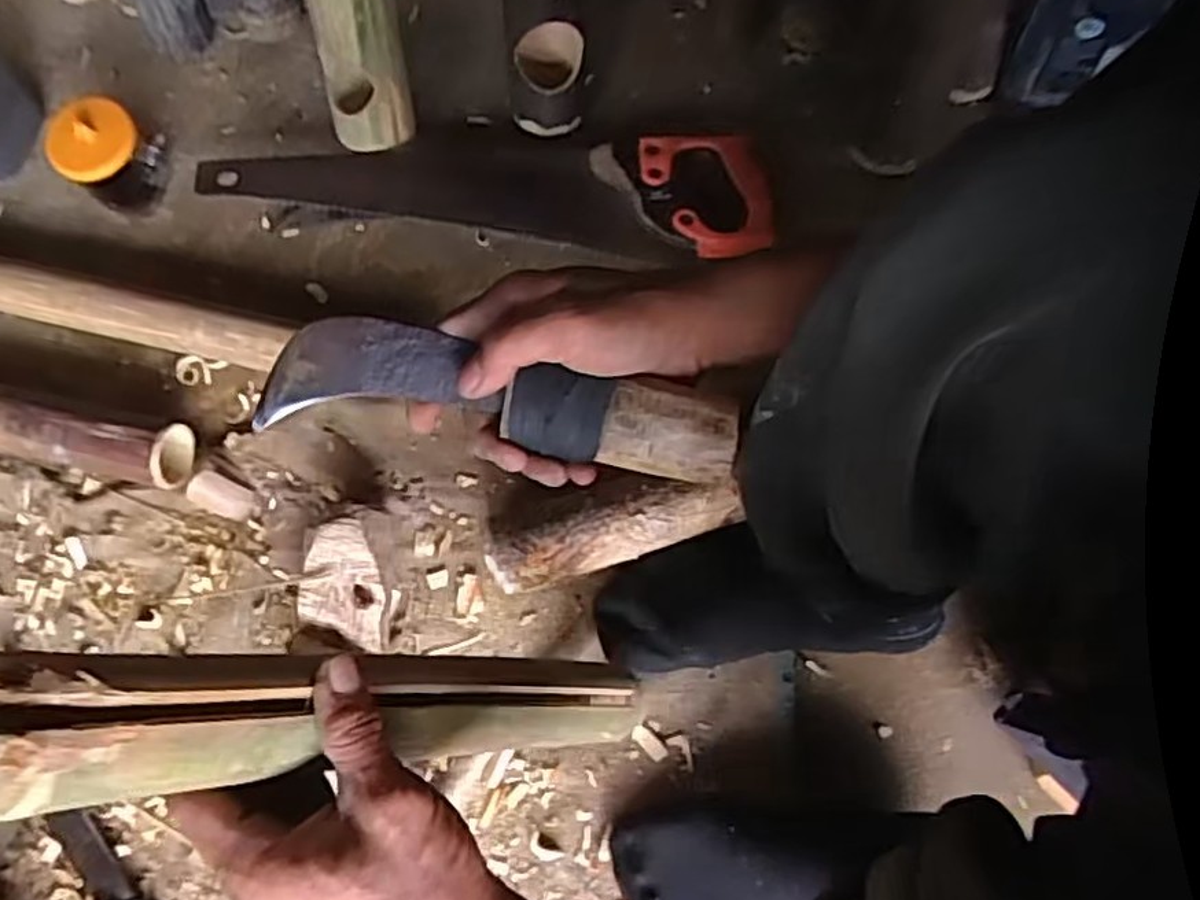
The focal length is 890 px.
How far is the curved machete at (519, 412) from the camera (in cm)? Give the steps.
Edge pixels: (269, 373), (739, 428)
Actual size ≈ 23.3 cm
Size in pixels = √((739 − 269)² + (428 − 373)²) = 473 px
Distance from the camera = focal length × actual size / size in pixels = 890 × 23.3 / 473 = 43.8 cm
